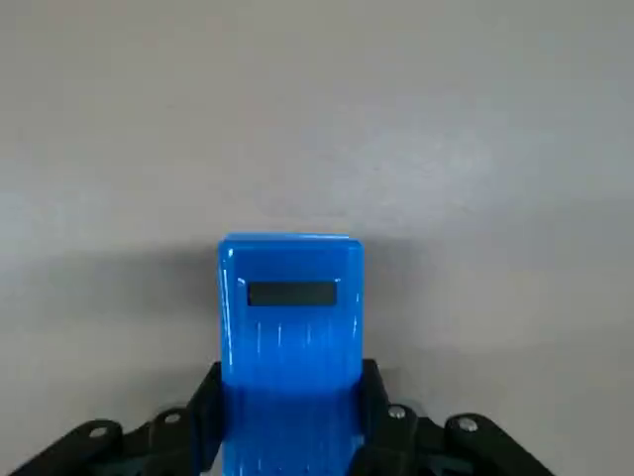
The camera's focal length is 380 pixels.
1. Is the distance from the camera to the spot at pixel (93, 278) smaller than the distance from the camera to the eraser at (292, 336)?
Nope.
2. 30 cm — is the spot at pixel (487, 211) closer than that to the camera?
Yep.
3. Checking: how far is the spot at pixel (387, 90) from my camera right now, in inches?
6.4
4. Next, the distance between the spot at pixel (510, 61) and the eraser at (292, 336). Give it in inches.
5.7
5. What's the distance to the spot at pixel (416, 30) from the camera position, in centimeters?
16.2
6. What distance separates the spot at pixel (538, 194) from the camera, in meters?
0.163
